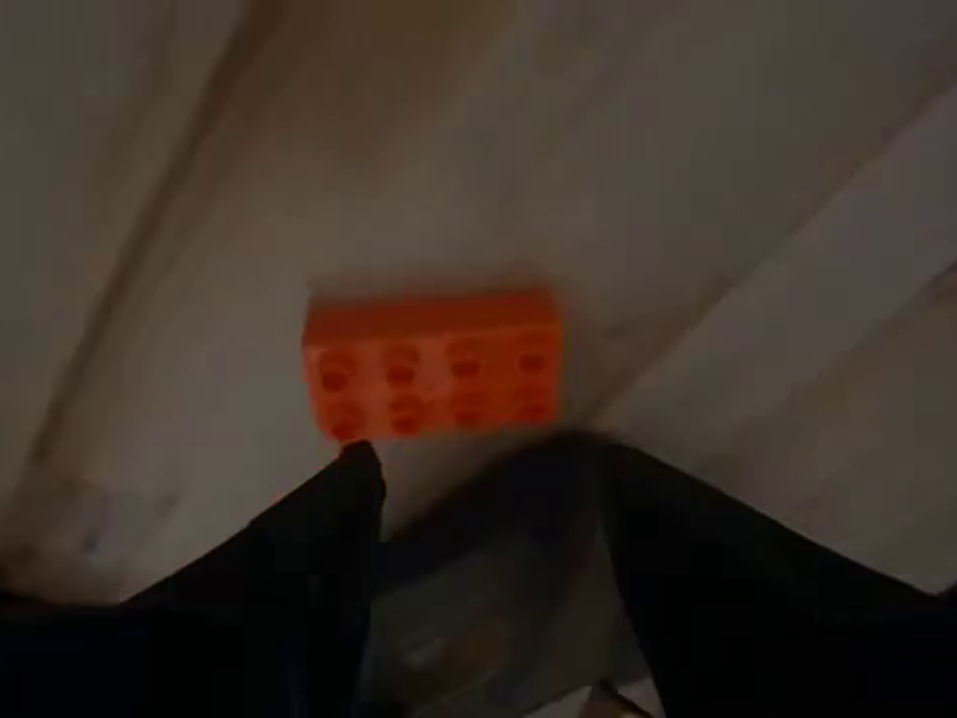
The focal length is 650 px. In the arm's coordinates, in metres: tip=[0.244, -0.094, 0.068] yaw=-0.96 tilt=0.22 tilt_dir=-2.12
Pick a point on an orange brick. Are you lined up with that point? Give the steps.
Orange brick: pixel (423, 365)
Going straight down, the gripper lands at: (456, 304)
Error right in the picture ≈ -0.009 m
Error up in the picture ≈ -0.013 m
Picture right, in the arm's axes = (cos(yaw), sin(yaw)) = (cos(-0.96), sin(-0.96)) = (0.574, -0.819)
Picture up, in the arm's axes = (-sin(yaw), cos(yaw)) = (0.819, 0.574)
Move = error right × picture right + error up × picture up = -0.009 × (0.574, -0.819) + (-0.013) × (0.819, 0.574) = (-0.016, 0.000) m
Target = tip + move = (0.244, -0.094) + (-0.016, 0.000) = (0.228, -0.094) m
Distance to move = √((-0.016)² + 0.000²) = 0.016 m
Lined up (within 0.02 m)? 0.016 < 0.02, so yes
